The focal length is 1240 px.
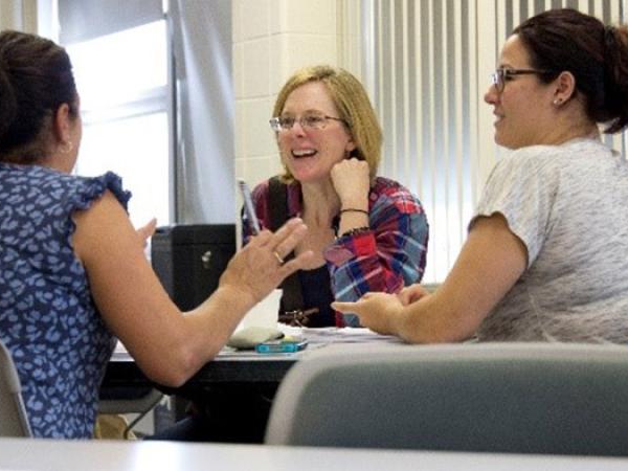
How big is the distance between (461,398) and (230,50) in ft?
15.7

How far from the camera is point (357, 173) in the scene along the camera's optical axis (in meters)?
3.04

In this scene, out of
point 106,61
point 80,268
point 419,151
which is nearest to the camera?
point 80,268

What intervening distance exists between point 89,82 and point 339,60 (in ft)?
8.30

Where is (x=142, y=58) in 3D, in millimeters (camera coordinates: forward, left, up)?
(6660, 919, 953)

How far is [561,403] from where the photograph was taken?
1.05 meters

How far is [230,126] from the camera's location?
18.8 feet

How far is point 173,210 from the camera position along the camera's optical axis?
20.6ft

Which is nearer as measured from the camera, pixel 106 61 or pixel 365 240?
pixel 365 240

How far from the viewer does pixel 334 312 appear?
2.92 meters

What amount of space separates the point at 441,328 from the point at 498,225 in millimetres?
203

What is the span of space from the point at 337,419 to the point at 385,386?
0.05 m

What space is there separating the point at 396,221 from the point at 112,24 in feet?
14.2

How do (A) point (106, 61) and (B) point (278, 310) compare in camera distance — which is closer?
(B) point (278, 310)

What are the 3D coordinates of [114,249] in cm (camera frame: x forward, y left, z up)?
(192, 31, -2)

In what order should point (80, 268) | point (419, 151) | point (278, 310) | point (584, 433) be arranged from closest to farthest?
point (584, 433) < point (80, 268) < point (278, 310) < point (419, 151)

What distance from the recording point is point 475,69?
14.5ft

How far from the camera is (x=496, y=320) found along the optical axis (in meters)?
2.19

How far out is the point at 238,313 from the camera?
6.90ft

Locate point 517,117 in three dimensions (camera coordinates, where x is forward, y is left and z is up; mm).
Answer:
(2379, -391, 226)

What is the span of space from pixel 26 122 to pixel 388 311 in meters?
0.73

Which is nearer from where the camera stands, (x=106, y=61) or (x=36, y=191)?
(x=36, y=191)

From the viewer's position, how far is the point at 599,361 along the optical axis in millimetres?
1045
